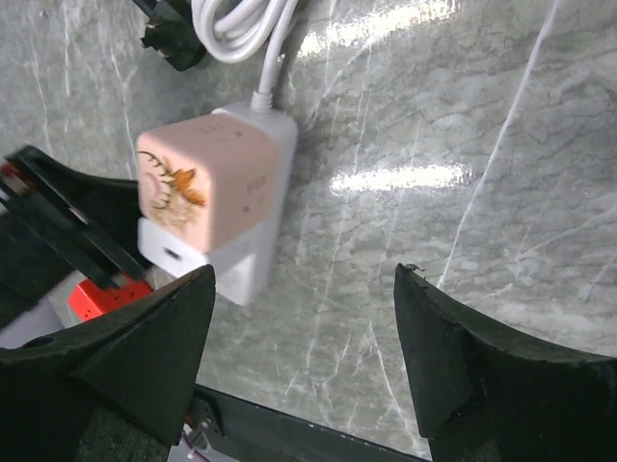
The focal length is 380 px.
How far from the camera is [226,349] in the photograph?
1.370ft

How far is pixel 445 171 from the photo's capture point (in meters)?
0.217

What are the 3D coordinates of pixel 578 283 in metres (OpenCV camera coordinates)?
(0.146, 0.030, 0.208)

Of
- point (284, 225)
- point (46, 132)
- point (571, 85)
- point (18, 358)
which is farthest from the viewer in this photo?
point (46, 132)

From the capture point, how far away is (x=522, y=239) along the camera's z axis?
0.698ft

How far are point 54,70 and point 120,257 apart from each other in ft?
0.756

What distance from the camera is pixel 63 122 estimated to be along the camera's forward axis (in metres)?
0.377

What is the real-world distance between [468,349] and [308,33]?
20.4 cm

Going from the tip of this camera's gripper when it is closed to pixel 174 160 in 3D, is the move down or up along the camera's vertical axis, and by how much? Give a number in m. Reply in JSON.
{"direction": "up", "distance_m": 0.054}

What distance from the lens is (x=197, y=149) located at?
0.195 metres

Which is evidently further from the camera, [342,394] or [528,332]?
[342,394]

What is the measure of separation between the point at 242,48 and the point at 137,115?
0.471ft

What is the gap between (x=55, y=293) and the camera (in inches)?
23.23

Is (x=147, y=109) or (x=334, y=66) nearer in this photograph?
(x=334, y=66)

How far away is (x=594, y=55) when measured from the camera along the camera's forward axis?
16.4cm

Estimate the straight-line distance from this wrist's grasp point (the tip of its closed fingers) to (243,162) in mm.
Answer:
85

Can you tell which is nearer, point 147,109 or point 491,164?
point 491,164

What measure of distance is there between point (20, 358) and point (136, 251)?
0.210 meters

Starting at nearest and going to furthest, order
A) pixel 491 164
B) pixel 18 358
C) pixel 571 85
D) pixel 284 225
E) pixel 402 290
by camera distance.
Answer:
pixel 18 358
pixel 402 290
pixel 571 85
pixel 491 164
pixel 284 225

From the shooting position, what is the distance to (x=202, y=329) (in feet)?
0.440

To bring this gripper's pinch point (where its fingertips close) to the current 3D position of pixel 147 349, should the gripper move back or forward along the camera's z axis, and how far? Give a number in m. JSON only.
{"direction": "back", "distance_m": 0.056}

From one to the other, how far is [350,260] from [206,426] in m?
0.378

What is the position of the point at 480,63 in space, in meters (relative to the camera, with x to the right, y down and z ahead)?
(0.081, -0.082, 0.185)

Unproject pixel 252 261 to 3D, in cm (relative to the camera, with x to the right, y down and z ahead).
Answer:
(-4.6, 2.3, 27.3)

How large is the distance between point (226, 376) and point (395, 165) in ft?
1.114

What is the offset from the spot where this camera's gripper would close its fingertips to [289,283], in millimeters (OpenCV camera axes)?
(-17, 27, 171)

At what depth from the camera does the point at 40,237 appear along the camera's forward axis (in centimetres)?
22.3
